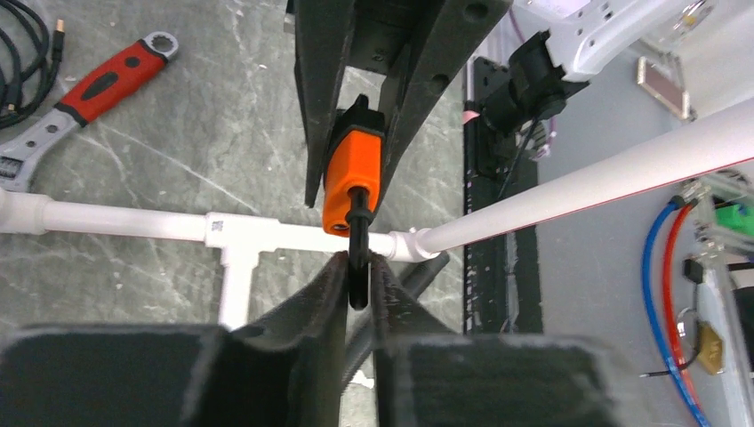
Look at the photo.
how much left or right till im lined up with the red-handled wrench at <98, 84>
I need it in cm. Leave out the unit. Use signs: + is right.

-26.0

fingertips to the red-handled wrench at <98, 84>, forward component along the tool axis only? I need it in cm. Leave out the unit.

24.1

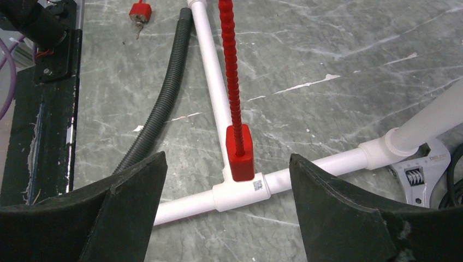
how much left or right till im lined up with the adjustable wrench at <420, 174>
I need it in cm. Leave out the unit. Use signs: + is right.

+22.2

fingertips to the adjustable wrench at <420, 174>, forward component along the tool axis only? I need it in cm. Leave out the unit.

5.6

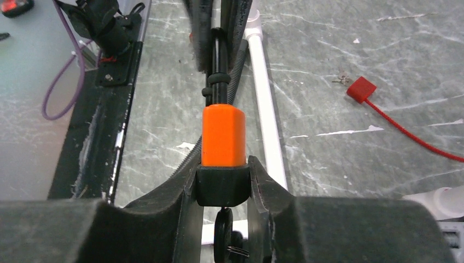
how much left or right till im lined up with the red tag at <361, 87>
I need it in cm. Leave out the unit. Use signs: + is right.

+20.4

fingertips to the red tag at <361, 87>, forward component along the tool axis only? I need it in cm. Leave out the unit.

21.3

